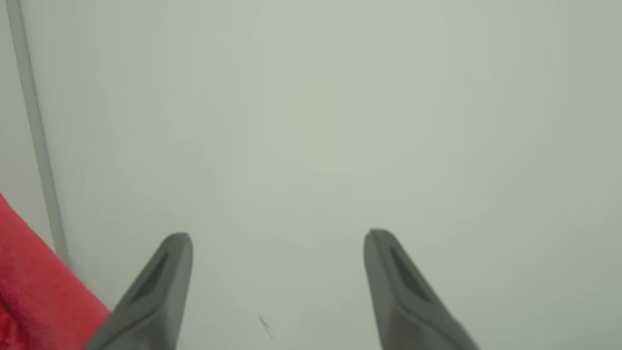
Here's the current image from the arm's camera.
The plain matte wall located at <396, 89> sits 26.8 inches from the camera.
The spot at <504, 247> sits 26.6 inches from the camera.
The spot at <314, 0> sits 27.3 inches from the camera.
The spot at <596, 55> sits 23.6 inches from the camera.
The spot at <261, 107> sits 29.6 inches from the camera.
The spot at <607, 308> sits 25.6 inches from the camera.
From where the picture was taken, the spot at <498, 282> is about 27.2 inches away.
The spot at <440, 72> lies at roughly 25.9 inches from the camera.
